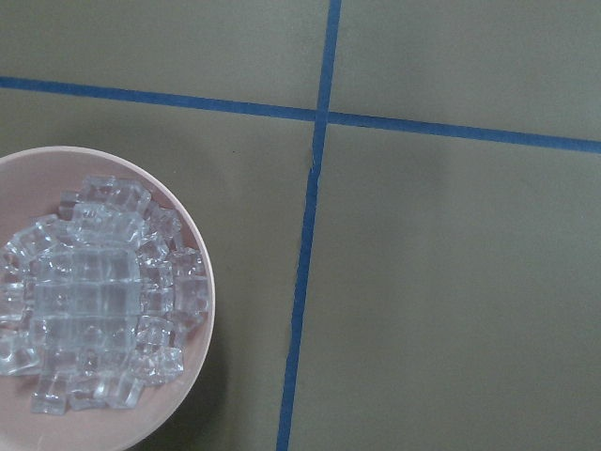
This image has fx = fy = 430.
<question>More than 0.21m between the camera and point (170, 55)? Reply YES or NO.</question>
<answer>YES</answer>
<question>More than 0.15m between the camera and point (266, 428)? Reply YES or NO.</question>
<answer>YES</answer>
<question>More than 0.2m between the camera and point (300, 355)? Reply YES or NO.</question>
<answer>YES</answer>
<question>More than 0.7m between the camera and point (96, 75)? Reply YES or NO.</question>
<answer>NO</answer>
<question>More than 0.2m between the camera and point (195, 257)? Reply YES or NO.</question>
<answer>YES</answer>
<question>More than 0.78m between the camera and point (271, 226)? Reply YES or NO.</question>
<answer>NO</answer>
